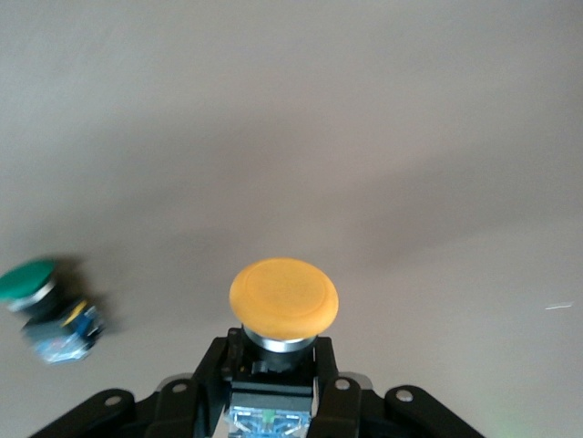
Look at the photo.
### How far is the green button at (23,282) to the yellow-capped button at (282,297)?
approximately 22 centimetres

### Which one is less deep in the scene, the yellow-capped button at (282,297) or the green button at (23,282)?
the yellow-capped button

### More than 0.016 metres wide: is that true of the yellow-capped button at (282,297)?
yes

